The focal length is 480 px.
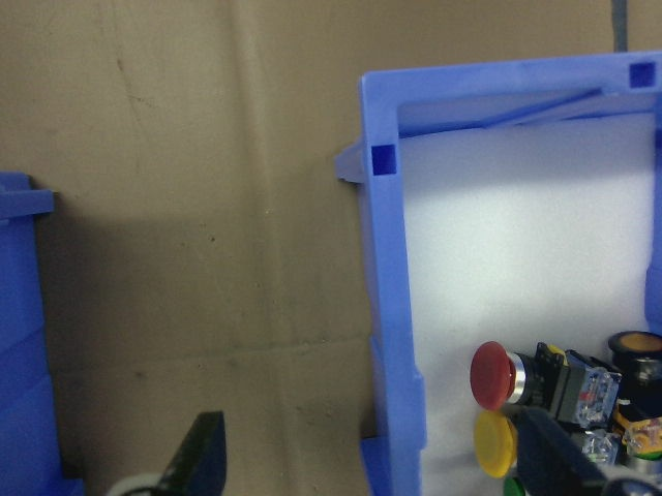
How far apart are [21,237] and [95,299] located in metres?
0.054

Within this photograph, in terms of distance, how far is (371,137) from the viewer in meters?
0.171

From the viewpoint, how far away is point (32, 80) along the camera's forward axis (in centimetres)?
27.0

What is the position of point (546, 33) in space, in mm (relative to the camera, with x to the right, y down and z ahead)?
(127, -129, 286)

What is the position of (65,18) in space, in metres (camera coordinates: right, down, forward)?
(-0.151, -0.129, 0.267)

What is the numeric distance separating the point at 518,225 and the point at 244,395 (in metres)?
0.202

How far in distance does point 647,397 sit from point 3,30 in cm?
41.2

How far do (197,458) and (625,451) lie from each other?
0.258m

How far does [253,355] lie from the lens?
0.997 ft

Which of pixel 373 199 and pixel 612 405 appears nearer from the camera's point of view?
pixel 373 199

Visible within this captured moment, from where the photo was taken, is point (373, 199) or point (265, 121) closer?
point (373, 199)

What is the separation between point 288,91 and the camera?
281 mm

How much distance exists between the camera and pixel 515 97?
186 millimetres

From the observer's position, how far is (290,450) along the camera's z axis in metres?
0.316

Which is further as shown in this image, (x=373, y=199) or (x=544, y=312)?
(x=544, y=312)

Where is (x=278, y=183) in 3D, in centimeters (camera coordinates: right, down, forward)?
(-3.4, -3.9, 28.9)

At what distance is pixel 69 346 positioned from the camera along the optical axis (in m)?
0.295

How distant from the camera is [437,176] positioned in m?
0.283

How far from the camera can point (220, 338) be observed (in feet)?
0.986

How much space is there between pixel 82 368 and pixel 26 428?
0.044 meters

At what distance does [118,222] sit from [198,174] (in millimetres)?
56
